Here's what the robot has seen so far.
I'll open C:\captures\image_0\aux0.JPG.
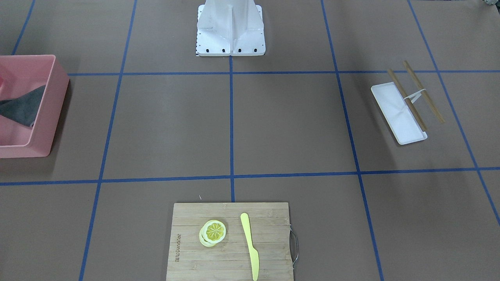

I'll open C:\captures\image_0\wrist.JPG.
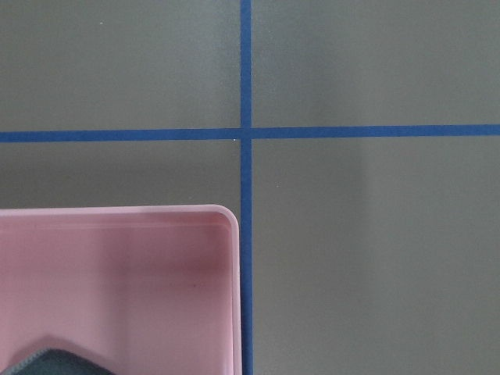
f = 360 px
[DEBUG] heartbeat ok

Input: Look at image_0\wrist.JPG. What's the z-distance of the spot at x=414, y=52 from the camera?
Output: Approximately 13.2 in.
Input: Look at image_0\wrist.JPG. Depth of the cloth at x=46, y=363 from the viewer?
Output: Approximately 11.7 in.
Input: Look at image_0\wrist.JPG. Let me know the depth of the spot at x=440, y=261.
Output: Approximately 12.4 in.
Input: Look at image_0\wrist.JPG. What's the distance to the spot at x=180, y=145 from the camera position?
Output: Approximately 13.0 in.
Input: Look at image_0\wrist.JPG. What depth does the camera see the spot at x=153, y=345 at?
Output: Approximately 12.1 in.
